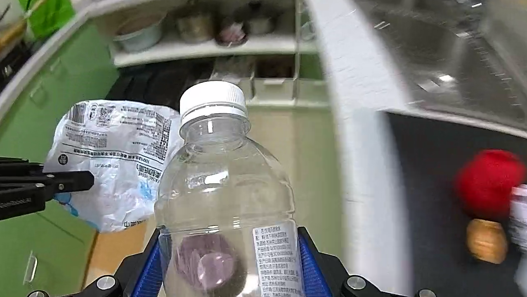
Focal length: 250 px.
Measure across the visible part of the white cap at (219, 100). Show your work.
True size ~ 3.0 cm
Edge pixels: (180, 105), (244, 97)
Apparent size = sqrt((244 - 180)**2 + (105 - 97)**2) = 64 px
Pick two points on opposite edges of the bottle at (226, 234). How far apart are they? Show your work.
True size ~ 5.5 cm
Edge pixels: (159, 243), (296, 226)
Apparent size = sqrt((296 - 159)**2 + (243 - 226)**2) = 138 px
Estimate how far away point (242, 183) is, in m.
0.090
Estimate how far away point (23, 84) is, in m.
0.619
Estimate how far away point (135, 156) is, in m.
0.241
